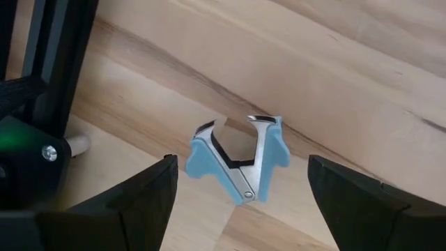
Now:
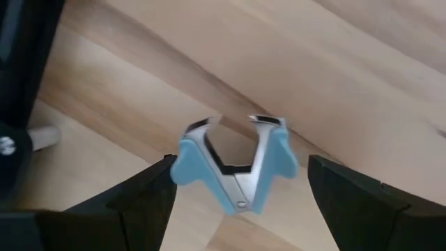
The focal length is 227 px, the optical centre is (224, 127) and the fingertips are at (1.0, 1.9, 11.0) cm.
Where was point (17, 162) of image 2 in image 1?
[59, 167]
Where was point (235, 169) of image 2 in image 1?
[240, 163]
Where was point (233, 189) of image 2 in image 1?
[240, 181]
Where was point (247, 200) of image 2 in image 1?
[252, 190]
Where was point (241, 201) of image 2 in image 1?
[248, 191]
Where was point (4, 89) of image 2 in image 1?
[46, 106]
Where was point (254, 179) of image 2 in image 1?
[257, 171]
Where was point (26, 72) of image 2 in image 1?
[62, 91]
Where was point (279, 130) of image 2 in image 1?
[273, 127]
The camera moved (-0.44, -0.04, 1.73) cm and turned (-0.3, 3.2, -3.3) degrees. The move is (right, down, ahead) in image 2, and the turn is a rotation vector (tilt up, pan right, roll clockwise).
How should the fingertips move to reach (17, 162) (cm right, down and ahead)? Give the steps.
In image 1: (59, 167)
Lens distortion: small
Without the rotation = (59, 167) rotated by (0.3, -3.2, 3.3) degrees = (37, 157)
Parallax in x = 37 - 17 = 20 px
Pixels from centre = 37 - 224 = -187 px
Depth = (focal length * move right - pixels from centre * move ahead) / parallax = (227 * (-0.44) - (-187) * 1.73) / 20 = (-99.88 - (-323.51)) / 20 = 223.63 / 20 = 11.2 cm
Right of the camera: about -10.4 cm
Down from the camera: about 1.8 cm
Offset = (right, down, depth) - fingertips = (-10.4, 1.8, 11.2) - (1.0, 1.9, 11.0) = (-11.4, -0.1, 0.2) cm
Would closing now pinch that exact spot? no
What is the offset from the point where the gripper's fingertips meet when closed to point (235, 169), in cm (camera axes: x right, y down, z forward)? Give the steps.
In image 1: (240, 163)
Lens distortion: small
Without the rotation = (240, 163) rotated by (0.3, -3.2, 3.3) degrees = (225, 162)
Parallax in x = 225 - 235 = -10 px
Pixels from centre = 225 - 224 = 1 px
Depth = (focal length * move right - pixels from centre * move ahead) / parallax = (227 * (-0.44) - 1 * 1.73) / (-10) = (-99.88 - 1.73) / (-10) = -101.61 / (-10) = 10.2 cm
Right of the camera = (x - centre x) * depth / focal length = (235 - 224) * 10.2 / 227 = 0.5 cm
Down from the camera = (y - centre y) * depth / focal length = (169 - 127) * 10.2 / 227 = 1.9 cm
Offset = (right, down, depth) - fingertips = (0.5, 1.9, 10.2) - (1.0, 1.9, 11.0) = (-0.5, 0.0, -0.8) cm
Would closing now pinch that exact spot? yes
